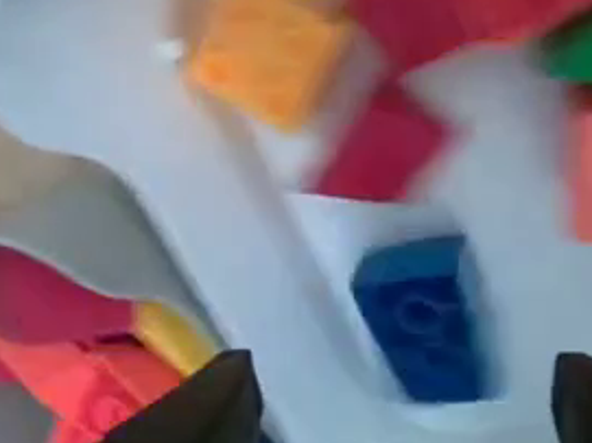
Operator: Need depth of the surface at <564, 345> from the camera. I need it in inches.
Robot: 8.7
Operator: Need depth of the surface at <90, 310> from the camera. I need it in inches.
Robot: 7.7
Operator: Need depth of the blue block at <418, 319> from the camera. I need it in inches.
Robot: 8.1
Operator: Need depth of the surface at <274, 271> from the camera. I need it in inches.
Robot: 8.3
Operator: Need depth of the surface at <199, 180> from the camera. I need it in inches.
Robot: 7.5
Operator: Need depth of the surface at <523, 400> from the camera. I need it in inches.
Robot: 9.2
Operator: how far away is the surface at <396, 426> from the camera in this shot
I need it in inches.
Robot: 9.2
